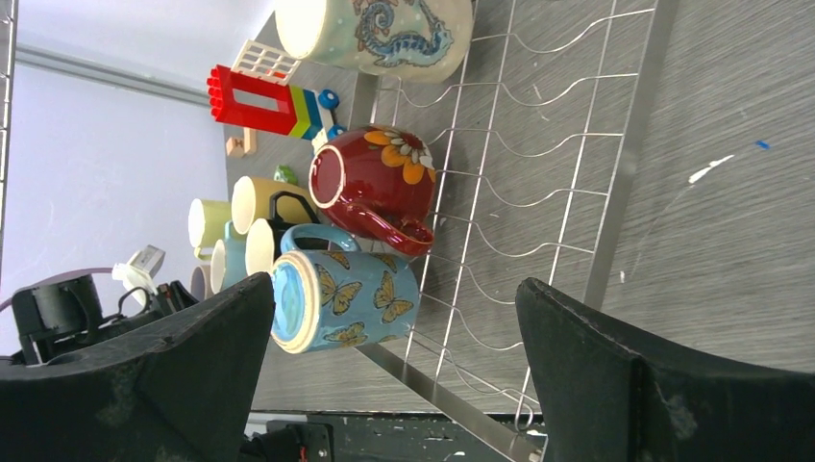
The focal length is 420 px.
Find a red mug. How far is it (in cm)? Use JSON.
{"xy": [372, 175], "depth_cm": 34.7}
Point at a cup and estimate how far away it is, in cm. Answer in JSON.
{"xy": [403, 38], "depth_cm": 31.5}
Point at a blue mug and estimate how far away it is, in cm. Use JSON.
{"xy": [228, 265], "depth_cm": 57.9}
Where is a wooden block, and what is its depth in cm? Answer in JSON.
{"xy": [235, 151], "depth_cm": 82.5}
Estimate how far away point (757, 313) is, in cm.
24.5
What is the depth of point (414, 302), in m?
0.38
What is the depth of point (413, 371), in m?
0.38
